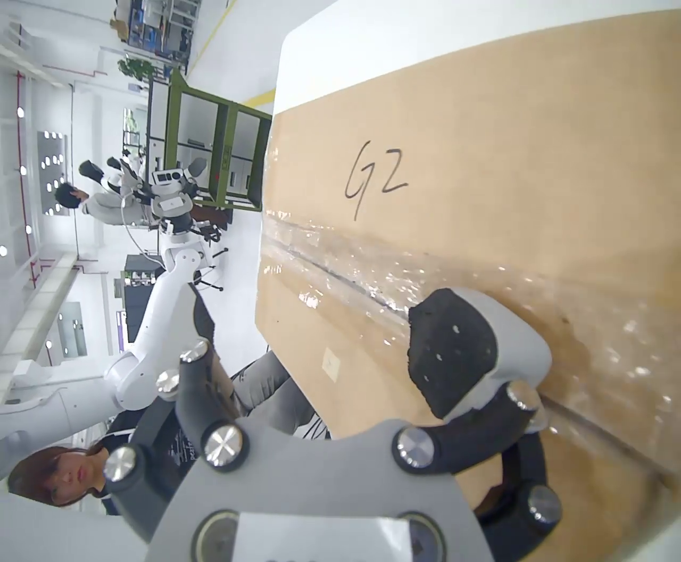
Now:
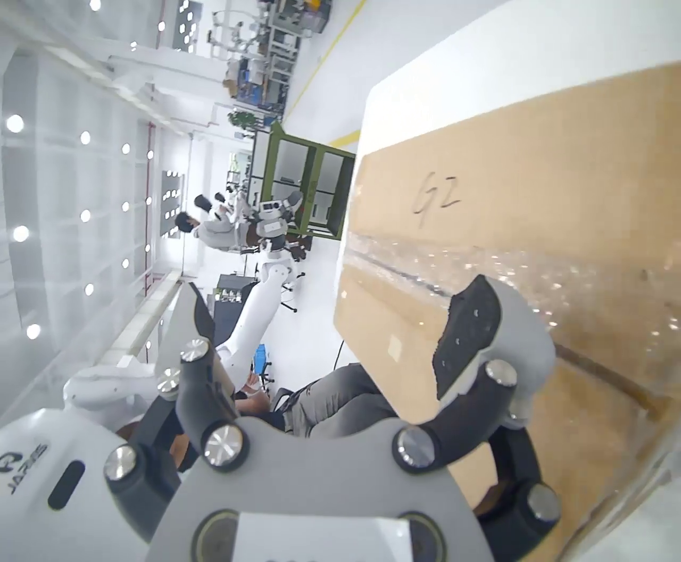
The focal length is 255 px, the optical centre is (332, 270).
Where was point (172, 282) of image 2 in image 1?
[67, 269]
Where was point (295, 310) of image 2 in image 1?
[220, 288]
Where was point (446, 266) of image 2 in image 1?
[390, 270]
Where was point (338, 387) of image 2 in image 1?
[272, 369]
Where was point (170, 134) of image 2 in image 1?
[45, 86]
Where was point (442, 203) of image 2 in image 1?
[385, 186]
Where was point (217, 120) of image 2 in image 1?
[105, 68]
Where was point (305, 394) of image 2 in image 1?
[238, 380]
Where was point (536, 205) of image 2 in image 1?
[522, 200]
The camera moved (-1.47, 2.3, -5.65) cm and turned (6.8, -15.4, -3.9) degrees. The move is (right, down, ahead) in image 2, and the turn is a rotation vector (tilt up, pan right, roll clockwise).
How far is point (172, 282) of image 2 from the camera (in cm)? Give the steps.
Same point in image 1: (67, 269)
Lens distortion: too large to triangulate
Depth by eye ≈ 686.4 cm
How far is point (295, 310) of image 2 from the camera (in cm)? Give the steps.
Same point in image 1: (220, 288)
Lens distortion: small
Corrected for the turn = (220, 288) rotated by (-6.8, 15.4, 3.9) degrees = (292, 311)
Parallax in x = 292 - 295 = -3 px, too small to triangulate
Depth by eye ≈ 354.2 cm
